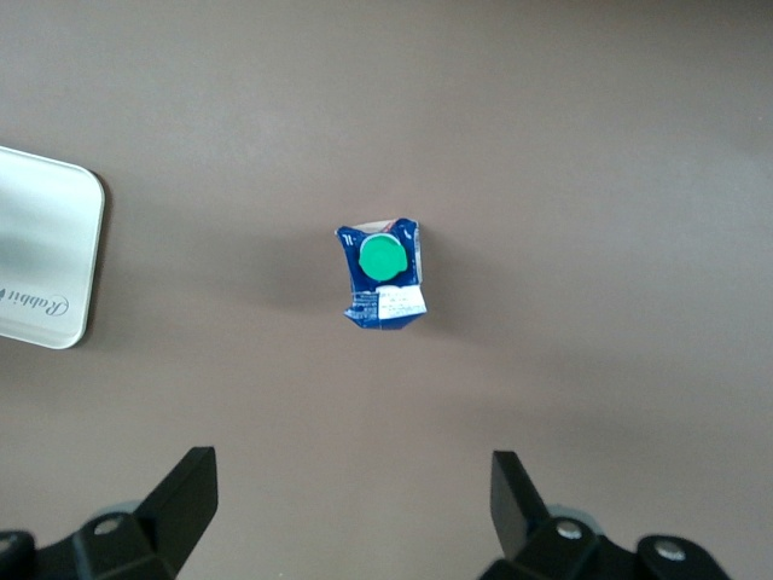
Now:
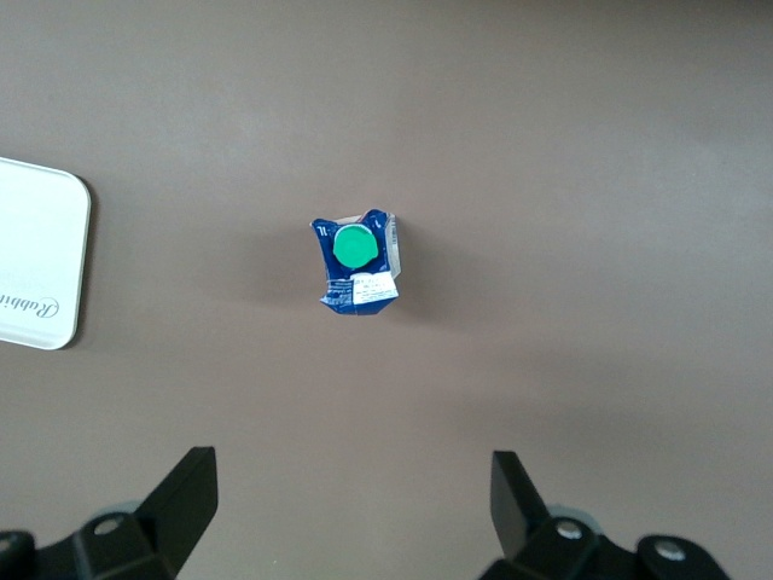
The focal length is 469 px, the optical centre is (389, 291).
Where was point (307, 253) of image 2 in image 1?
[327, 259]
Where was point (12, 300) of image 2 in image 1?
[21, 296]
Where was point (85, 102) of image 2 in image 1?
[101, 95]
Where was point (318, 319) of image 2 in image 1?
[337, 328]
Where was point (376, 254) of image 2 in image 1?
[405, 267]
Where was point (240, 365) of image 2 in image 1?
[253, 371]
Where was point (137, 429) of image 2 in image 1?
[144, 433]
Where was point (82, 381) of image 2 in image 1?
[90, 381]
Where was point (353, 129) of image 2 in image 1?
[378, 131]
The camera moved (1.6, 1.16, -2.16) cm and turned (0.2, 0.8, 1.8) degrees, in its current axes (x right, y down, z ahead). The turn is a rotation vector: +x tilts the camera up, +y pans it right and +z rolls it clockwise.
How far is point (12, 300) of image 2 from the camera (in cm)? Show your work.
In image 1: (21, 296)
Lens distortion: small
With the camera's turn undone = (21, 296) rotated by (-0.2, -0.8, -1.8) degrees = (11, 309)
Shift in y = 309 - 300 = 9 px, too small to triangulate
Depth by eye ≈ 57.2 cm
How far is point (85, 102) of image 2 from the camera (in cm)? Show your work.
In image 1: (101, 95)
Lens distortion: small
With the camera's turn undone = (101, 95) rotated by (-0.2, -0.8, -1.8) degrees = (86, 105)
Shift in y = 105 - 102 = 3 px, too small to triangulate
Depth by eye ≈ 53.6 cm
